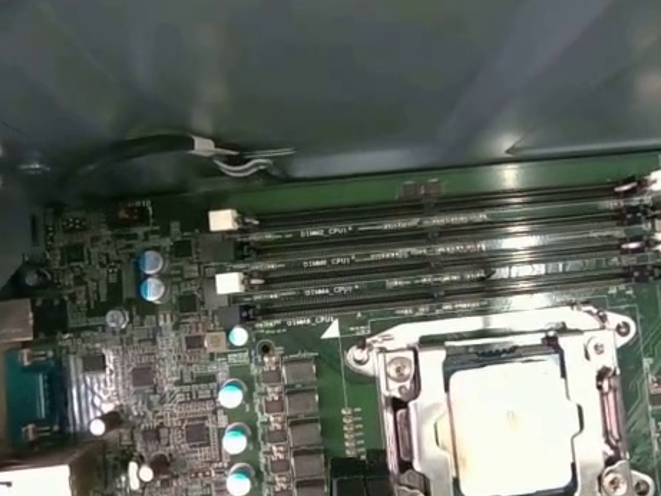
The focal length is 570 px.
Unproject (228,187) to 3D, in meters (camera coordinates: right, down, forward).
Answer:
(-0.035, -0.021, 0.197)

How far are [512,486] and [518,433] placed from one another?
1.8cm

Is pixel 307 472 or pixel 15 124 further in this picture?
pixel 307 472

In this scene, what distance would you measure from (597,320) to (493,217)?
0.051m

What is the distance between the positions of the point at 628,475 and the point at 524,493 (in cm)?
3.8

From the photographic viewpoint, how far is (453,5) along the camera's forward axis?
0.090 meters

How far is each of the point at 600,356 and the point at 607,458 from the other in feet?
0.114

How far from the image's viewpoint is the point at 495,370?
190 mm

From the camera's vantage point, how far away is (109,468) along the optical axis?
0.621 ft

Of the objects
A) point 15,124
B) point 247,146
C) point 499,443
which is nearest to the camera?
point 15,124

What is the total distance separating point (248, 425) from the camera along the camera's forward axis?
193mm

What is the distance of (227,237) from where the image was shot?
18.5 cm

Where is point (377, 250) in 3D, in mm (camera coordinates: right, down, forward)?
(16, 1, 199)

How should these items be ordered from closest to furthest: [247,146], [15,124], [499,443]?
1. [15,124]
2. [247,146]
3. [499,443]

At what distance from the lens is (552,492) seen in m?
0.190

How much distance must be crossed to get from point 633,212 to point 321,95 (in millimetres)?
131

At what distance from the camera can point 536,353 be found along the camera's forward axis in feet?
0.636

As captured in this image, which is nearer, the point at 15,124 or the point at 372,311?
the point at 15,124

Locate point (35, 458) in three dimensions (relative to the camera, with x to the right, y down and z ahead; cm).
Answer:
(-9.0, 6.4, 17.1)

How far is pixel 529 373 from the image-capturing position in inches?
7.51

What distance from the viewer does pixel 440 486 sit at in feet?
0.616

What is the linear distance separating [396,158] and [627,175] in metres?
0.085

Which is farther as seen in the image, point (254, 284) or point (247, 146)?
point (254, 284)
